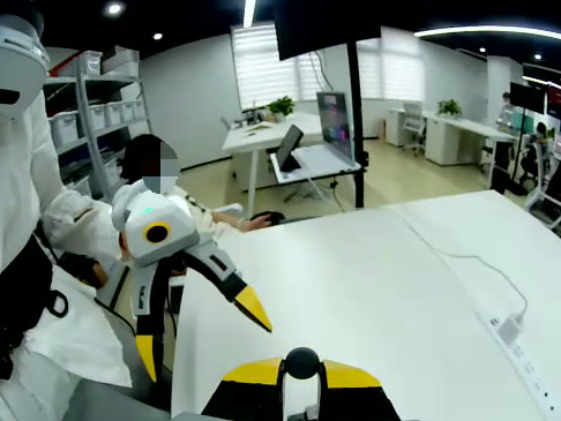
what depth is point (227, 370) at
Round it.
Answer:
0.32m
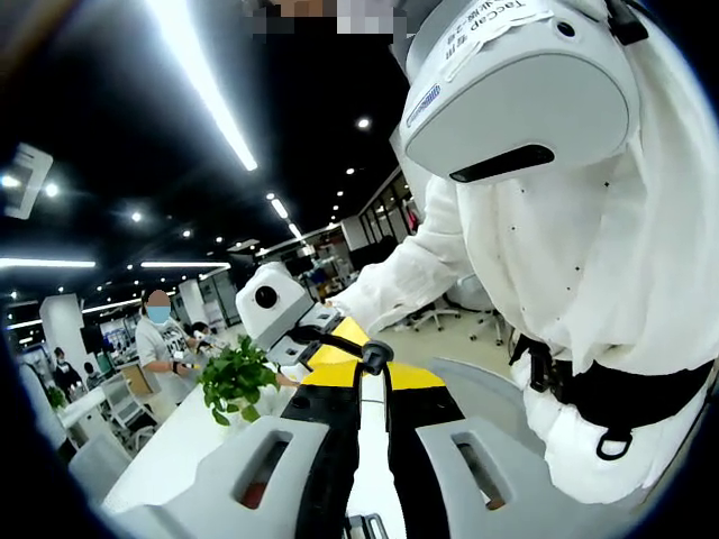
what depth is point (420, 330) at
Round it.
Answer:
2.65m
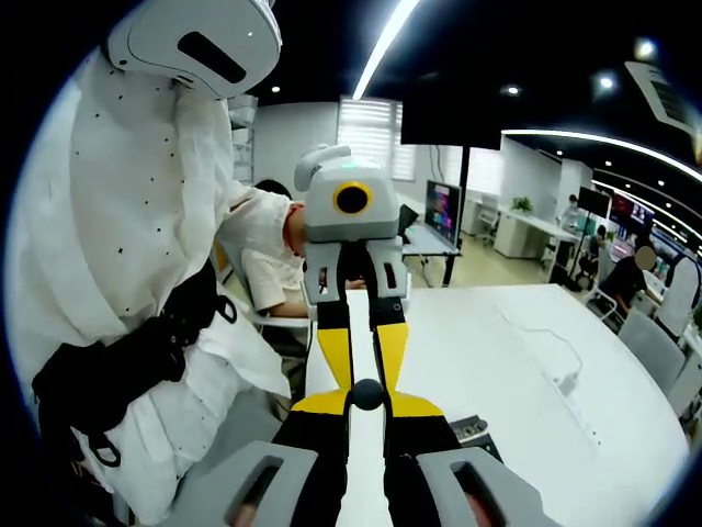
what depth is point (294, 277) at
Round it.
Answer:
0.97m
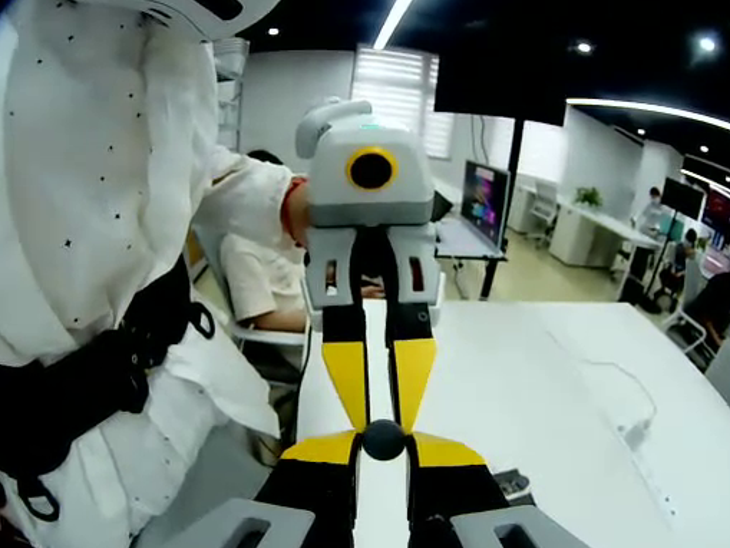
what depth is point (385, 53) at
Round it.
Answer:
3.75m
